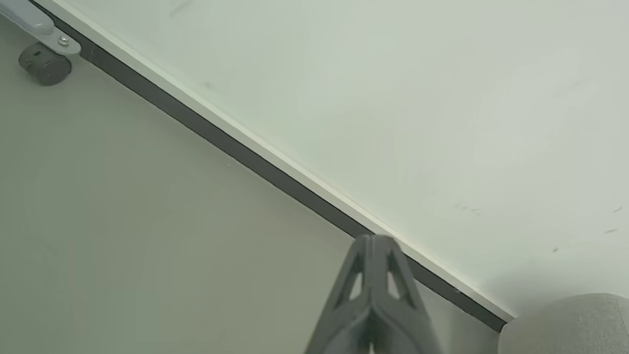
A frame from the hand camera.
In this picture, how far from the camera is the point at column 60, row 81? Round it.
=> Close to 27 in.
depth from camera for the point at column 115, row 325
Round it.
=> Looks like 19 in.
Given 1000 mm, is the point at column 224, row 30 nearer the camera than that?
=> Yes.
